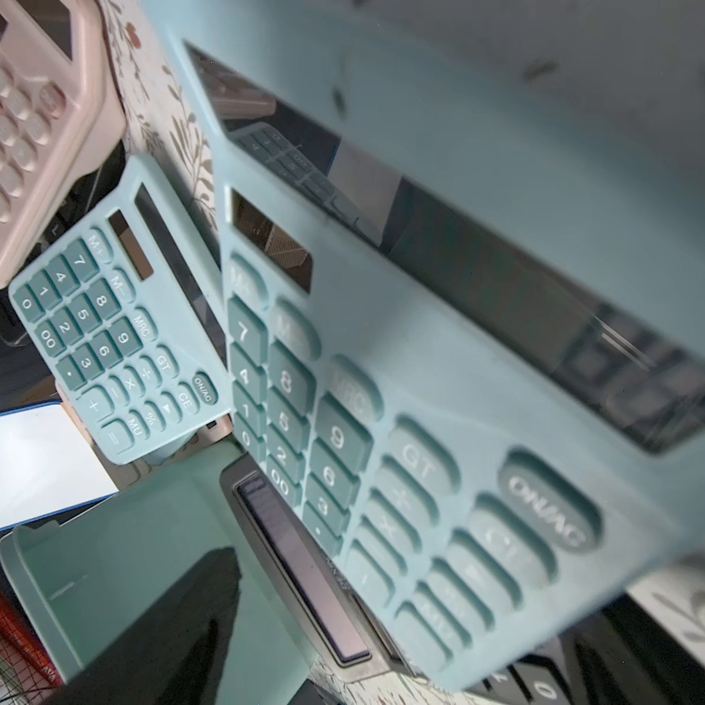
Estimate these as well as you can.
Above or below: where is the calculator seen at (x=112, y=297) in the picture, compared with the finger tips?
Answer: Above.
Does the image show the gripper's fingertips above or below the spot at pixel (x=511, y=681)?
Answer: Above.
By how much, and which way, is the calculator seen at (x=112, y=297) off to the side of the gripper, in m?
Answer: Left: 0.157 m.
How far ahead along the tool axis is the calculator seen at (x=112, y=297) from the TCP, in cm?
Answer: Roughly 13.9 cm.
